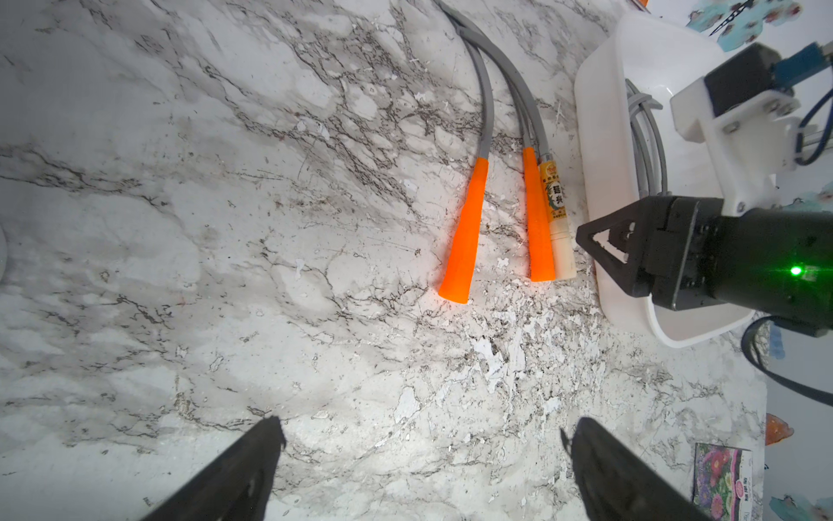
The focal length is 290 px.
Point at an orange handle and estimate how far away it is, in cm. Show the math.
Pixel: (455, 286)
Edge pixels: (452, 301), (480, 157)
Apparent span = sqrt((480 - 452)^2 + (301 - 157)^2) = 147 px
Physical span: about 14.5 cm
Distance = focal length * physical span / apparent span = 290 * 14.5 / 147 = 28.6 cm
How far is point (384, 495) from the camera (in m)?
0.26
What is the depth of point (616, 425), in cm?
37.5
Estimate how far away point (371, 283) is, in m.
0.26
